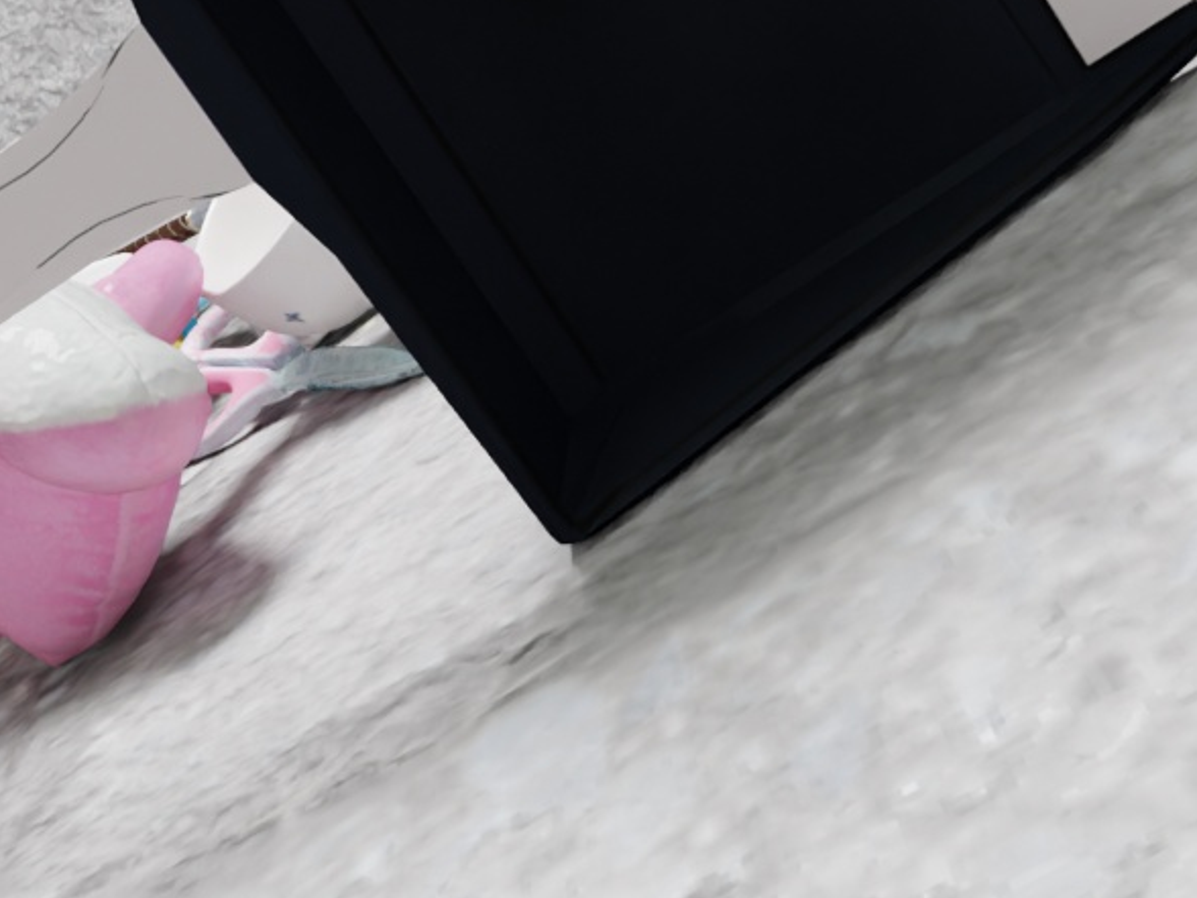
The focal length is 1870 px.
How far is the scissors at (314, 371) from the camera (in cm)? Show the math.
Edges: (195, 454), (420, 369)
True size parallel to the image plane ≈ 8.4 cm
Size in the image = √((420 − 195)² + (454 − 369)²) = 241 px
Distance = focal length × true size ÷ size in the image = 1870 × 8.4 ÷ 241 = 65.2 cm
